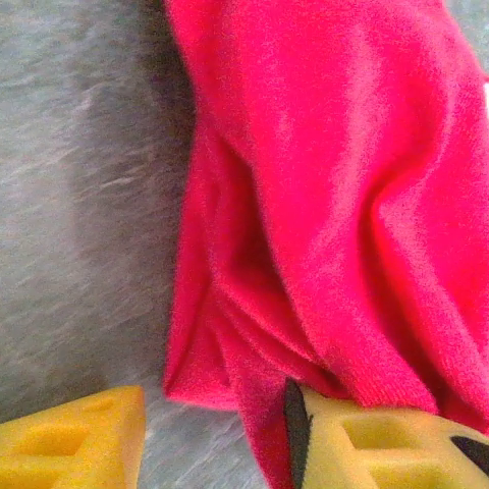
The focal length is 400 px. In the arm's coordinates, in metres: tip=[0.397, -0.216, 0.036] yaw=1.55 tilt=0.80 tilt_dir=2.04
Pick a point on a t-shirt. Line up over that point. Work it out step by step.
T-shirt: pixel (346, 204)
Where the gripper would land: (183, 378)
Offset right in the image ≈ 0.013 m
Offset up in the image ≈ 0.044 m
Image right, in the arm's axes = (cos(yaw), sin(yaw)) = (cos(1.55), sin(1.55)) = (0.021, 1.000)
Image up, in the arm's axes = (-sin(yaw), cos(yaw)) = (-1.000, 0.021)
Move = offset right × image right + offset up × image up = 0.013 × (0.021, 1.000) + 0.044 × (-1.000, 0.021) = (-0.044, 0.014) m
Goal = tip + move = (0.397, -0.216) + (-0.044, 0.014) = (0.353, -0.202) m
Distance to move = √((-0.044)² + 0.014²) = 0.046 m
Already lined up (within 0.02 m)? 0.046 ≥ 0.02, so no
